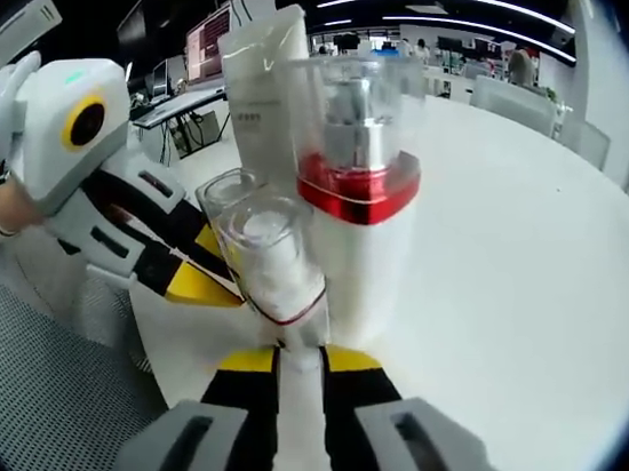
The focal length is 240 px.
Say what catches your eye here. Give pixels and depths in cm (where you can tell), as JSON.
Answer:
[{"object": "red-collared pump bottle", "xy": [356, 182], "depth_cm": 6.8}, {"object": "white worktop", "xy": [510, 250]}]

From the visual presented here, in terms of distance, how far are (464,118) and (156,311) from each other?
2.714 ft

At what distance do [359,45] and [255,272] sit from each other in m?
3.149

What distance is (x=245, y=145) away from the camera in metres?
0.105

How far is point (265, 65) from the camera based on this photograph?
7.3cm

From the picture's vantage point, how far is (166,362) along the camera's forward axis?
14.7 centimetres

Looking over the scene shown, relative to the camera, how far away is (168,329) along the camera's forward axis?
171mm

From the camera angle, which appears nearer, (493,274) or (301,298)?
(301,298)

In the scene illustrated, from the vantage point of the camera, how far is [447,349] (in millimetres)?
139

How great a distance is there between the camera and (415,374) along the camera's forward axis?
0.430 ft

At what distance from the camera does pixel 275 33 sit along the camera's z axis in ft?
0.203

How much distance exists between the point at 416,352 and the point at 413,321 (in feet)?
0.083

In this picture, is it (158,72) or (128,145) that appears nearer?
(128,145)

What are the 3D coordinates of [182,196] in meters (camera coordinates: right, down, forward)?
(-0.081, -0.025, 0.130)

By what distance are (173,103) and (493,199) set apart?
2.471 feet

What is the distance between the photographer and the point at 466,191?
10.92 inches

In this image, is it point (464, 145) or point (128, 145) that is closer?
point (128, 145)

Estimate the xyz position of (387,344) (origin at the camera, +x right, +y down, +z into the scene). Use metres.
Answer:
(0.052, 0.076, 0.151)
